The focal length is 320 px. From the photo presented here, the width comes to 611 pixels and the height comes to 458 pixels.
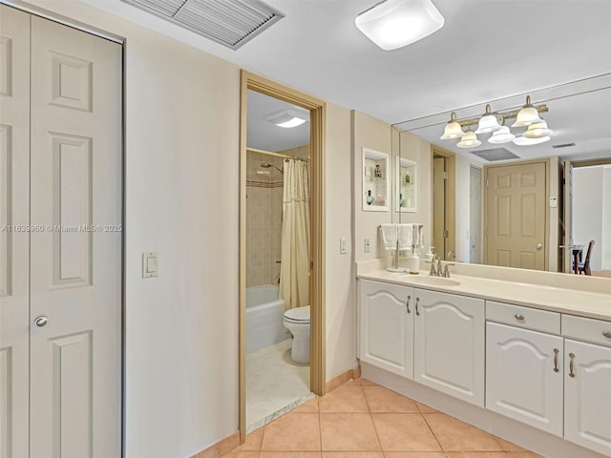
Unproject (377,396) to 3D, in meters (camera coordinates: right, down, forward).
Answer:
(0.53, 1.22, 2.33)

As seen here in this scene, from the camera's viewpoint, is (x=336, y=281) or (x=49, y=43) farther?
(x=336, y=281)

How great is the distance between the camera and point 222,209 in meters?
1.73

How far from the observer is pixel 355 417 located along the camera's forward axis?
2.08m

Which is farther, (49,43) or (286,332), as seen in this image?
(286,332)

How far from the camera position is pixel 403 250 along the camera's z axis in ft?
9.15

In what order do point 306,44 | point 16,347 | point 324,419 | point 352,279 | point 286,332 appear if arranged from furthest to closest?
point 286,332, point 352,279, point 324,419, point 306,44, point 16,347

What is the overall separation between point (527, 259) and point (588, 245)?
335 mm

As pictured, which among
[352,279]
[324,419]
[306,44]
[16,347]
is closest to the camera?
[16,347]

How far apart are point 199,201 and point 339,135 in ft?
4.13

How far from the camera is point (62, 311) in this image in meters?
1.29

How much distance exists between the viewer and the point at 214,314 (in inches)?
67.0

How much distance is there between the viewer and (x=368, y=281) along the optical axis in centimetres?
247

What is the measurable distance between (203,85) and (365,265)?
5.65 ft

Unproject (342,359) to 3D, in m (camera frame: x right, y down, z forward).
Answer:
(0.29, 1.02, 2.49)

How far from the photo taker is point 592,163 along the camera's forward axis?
80.4 inches

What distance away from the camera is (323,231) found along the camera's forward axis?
90.8 inches

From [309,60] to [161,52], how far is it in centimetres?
73

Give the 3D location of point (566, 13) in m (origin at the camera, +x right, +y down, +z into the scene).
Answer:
(1.05, -0.86, 1.28)

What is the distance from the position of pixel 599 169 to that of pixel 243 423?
265 centimetres

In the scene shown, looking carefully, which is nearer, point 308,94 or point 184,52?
point 184,52

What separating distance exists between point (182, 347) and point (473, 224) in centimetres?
222

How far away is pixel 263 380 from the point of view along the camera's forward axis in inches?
99.4
